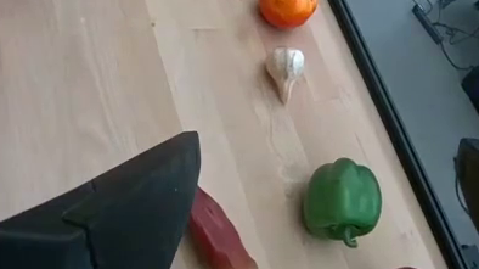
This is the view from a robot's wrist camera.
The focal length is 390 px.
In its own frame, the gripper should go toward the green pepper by 3.2 cm right and 19.5 cm down.
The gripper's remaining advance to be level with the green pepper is 22.8 cm.
